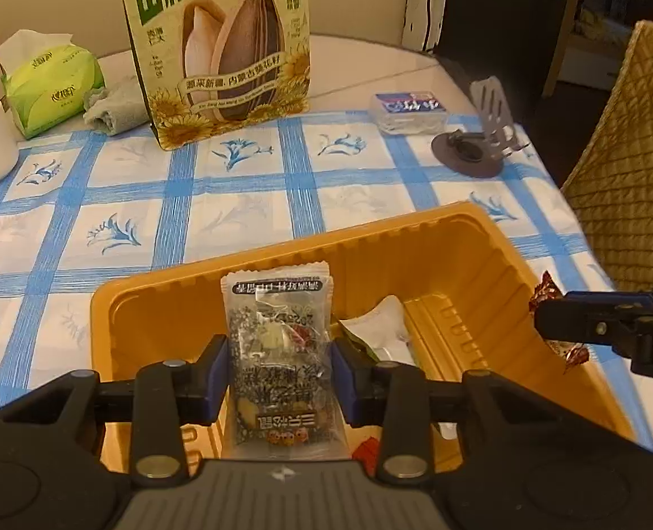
Figure out whether the white wrapper near x=381, y=331 or pixel x=32, y=237 is nearer the camera.
the white wrapper near x=381, y=331

camera to the orange tray near x=480, y=246 longer than camera to pixel x=509, y=214?
no

Estimate how far from the lens pixel x=30, y=0 is. I need it in centimeters.
79.5 centimeters

